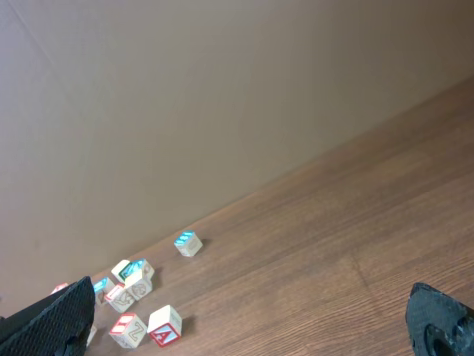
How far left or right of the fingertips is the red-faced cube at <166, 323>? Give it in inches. left 3.9 in
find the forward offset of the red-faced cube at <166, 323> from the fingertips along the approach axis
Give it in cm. 20.0 cm
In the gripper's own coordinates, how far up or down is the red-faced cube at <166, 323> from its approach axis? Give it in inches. down 9.4 in
